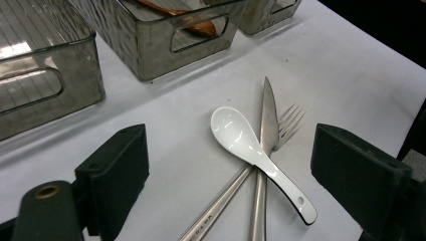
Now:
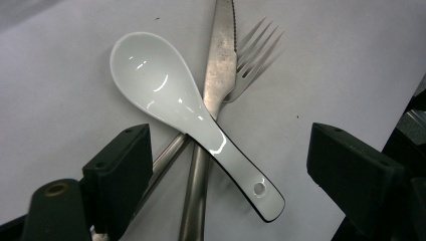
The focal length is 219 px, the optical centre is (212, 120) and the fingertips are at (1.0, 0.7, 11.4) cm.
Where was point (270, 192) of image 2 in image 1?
[307, 204]
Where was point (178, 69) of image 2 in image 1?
[246, 128]
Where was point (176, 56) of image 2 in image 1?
[245, 121]
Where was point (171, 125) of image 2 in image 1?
[243, 159]
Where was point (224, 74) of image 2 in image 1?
[271, 134]
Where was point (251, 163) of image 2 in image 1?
[294, 184]
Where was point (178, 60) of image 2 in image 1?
[246, 123]
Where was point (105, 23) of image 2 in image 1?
[201, 100]
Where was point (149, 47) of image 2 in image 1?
[231, 115]
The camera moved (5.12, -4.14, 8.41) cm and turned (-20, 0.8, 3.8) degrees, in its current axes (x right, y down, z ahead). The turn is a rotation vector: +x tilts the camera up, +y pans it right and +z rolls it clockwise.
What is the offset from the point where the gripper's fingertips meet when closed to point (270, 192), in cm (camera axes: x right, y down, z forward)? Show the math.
Match in image 1: (307, 204)
Lens distortion: small
Corrected for the turn = (307, 204) rotated by (20, -0.8, -3.8) degrees = (300, 118)
Disparity in y = 118 - 192 = -74 px
Pixels from centre = 118 - 120 = -2 px
Depth = (focal length · move down - pixels from centre · move ahead) / disparity = (219 · (-4.14) - (-2) · 8.41) / (-74) = (-906.66 - (-16.82)) / (-74) = -889.84 / (-74) = 12.0 cm
Right of the camera = (x - centre x) · depth / focal length = (270 - 212) · 12.0 / 219 = 3.2 cm
Down from the camera = (y - centre y) · depth / focal length = (192 - 120) · 12.0 / 219 = 3.9 cm
Offset = (right, down, depth) - fingertips = (3.2, 3.9, 12.0) - (1.0, 0.7, 11.4) = (2.2, 3.2, 0.6) cm
Would the fingertips close on that exact spot? no
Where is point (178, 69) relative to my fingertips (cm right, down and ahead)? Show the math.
Match in image 1: (246, 128)
Lens distortion: small
Corrected for the turn = (246, 128) rotated by (20, -0.8, -3.8) degrees = (242, 47)
Disparity in x = 242 - 178 = 64 px
Pixels from centre = 242 - 212 = 30 px
Depth = (focal length · move right - pixels from centre · move ahead) / disparity = (219 · 5.12 - 30 · 8.41) / 64 = (1121.28 - 252.3) / 64 = 868.98 / 64 = 13.6 cm
Right of the camera = (x - centre x) · depth / focal length = (178 - 212) · 13.6 / 219 = -2.1 cm
Down from the camera = (y - centre y) · depth / focal length = (69 - 120) · 13.6 / 219 = -3.2 cm
Offset = (right, down, depth) - fingertips = (-2.1, -3.2, 13.6) - (1.0, 0.7, 11.4) = (-3.1, -3.9, 2.2) cm
Would the fingertips close on that exact spot? no
